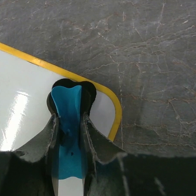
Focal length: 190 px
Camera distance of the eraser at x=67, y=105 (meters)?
It's 0.132 m away.

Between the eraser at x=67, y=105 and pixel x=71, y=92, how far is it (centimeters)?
Roughly 0.9 cm.

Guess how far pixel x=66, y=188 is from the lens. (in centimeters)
Depth: 16.3 cm.

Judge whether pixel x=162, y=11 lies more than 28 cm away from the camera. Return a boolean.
false

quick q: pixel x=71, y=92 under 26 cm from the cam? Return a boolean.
true

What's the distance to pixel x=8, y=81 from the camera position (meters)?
Estimated at 0.146 m.

